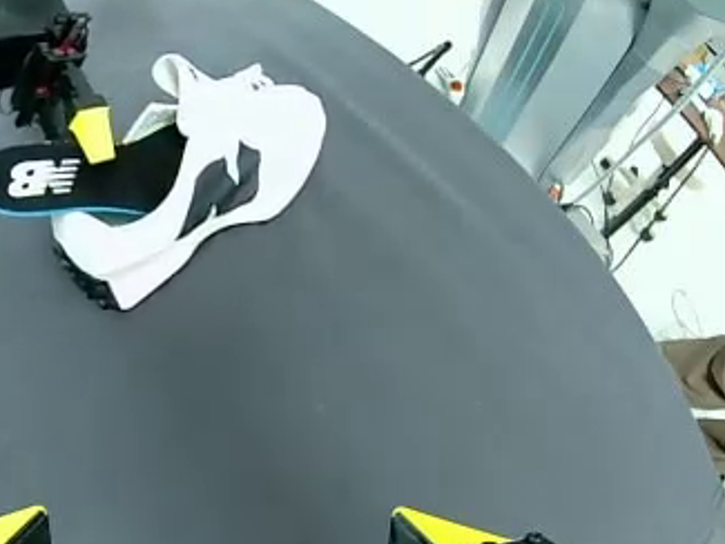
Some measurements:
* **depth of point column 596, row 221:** 156 cm
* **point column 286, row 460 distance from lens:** 34 cm
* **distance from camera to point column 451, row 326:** 43 cm
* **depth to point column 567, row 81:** 73 cm
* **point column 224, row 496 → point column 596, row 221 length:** 162 cm
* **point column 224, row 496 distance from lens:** 31 cm
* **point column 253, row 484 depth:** 32 cm
